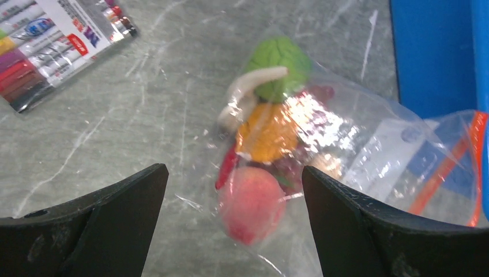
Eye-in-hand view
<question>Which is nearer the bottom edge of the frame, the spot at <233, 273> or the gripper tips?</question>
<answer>the spot at <233, 273></answer>
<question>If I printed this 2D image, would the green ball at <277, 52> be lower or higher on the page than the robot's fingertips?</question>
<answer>higher</answer>
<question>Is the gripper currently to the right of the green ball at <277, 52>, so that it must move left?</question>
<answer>no</answer>
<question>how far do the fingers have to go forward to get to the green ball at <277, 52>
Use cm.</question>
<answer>14.9</answer>
